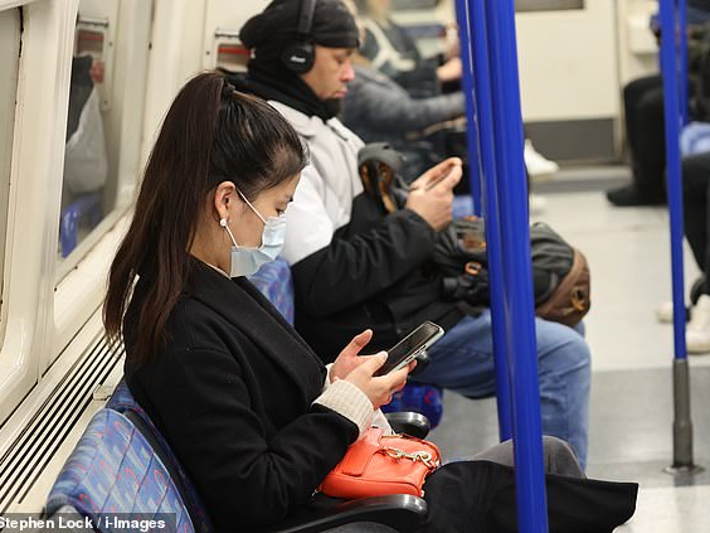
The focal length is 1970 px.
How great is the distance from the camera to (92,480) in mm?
2679

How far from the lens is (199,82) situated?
332 cm

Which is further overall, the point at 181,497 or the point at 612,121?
the point at 612,121

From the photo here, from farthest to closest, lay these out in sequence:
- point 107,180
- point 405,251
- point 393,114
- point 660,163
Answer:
point 660,163, point 393,114, point 107,180, point 405,251

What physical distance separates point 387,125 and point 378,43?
119 cm

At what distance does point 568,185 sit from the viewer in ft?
44.6

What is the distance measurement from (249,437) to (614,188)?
10.2 meters

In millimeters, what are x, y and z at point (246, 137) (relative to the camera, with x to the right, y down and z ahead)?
(-183, -215, 3302)

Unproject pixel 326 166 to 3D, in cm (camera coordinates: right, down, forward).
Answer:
(-7, -26, 514)

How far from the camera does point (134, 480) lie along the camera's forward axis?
2895 mm

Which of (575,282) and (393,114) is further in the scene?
(393,114)

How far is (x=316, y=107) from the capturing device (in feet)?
17.2

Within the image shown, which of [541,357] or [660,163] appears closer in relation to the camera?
[541,357]

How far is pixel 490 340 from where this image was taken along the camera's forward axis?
17.1 ft

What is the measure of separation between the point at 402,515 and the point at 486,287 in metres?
2.13

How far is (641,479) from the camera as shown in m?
5.84

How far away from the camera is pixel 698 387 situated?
7.18 metres

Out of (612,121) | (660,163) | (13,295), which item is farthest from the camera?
(612,121)

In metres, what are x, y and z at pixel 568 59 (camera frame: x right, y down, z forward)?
(1.54, -1.49, 14.21)

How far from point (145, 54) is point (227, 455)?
3158 mm

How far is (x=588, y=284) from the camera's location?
5.51 meters

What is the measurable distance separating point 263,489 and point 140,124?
317 centimetres

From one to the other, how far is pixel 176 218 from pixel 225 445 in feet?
1.39
